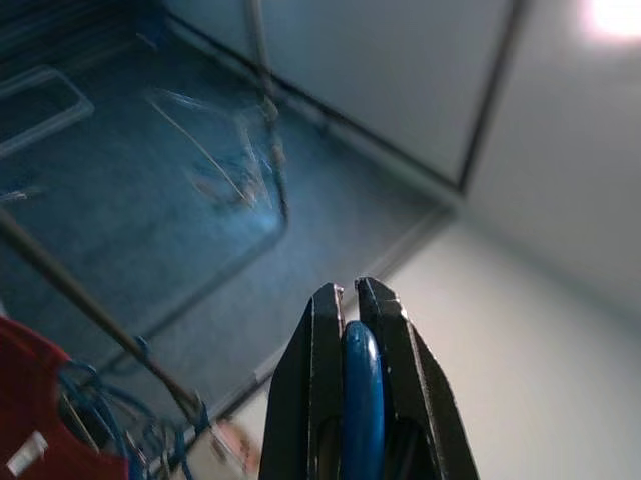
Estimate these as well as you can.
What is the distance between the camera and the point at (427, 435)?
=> 0.066 metres
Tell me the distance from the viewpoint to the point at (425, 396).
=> 0.070 metres
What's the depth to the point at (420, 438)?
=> 0.066 metres
